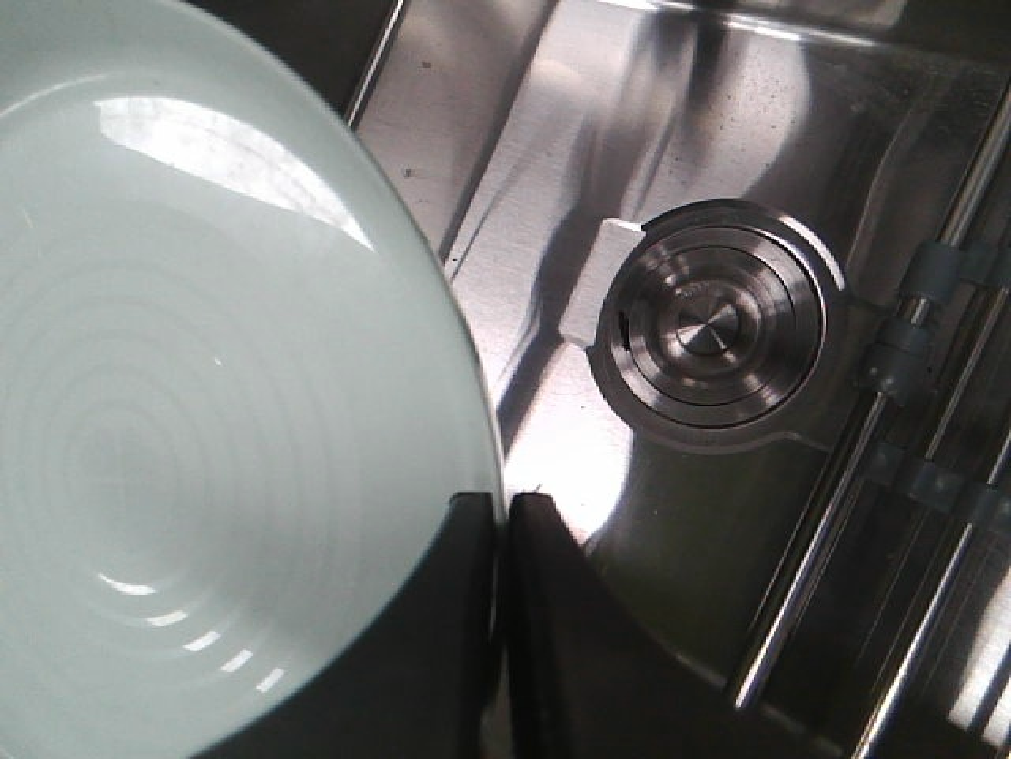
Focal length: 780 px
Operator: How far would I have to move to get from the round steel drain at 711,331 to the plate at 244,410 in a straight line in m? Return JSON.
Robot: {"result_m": 0.310}
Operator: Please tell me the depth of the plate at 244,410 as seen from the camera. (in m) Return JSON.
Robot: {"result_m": 0.149}
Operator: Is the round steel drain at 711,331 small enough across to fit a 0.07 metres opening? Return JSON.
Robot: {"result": false}
